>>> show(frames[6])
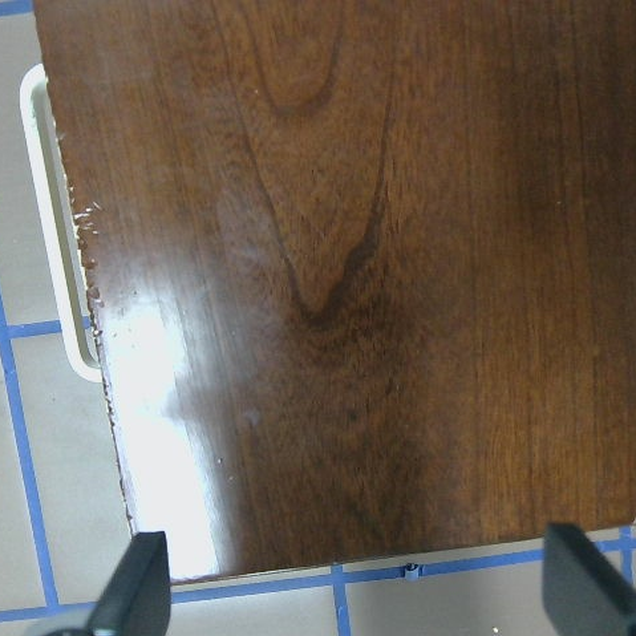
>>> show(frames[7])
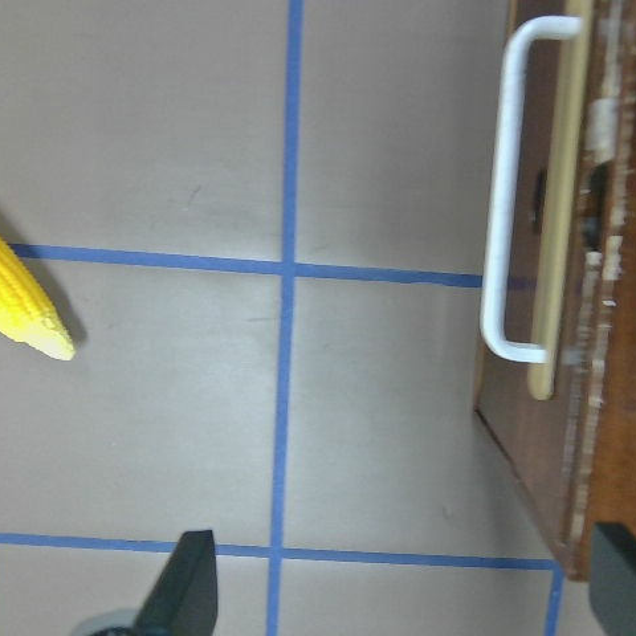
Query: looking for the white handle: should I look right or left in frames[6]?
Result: Left
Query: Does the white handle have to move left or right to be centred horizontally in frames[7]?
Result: Left
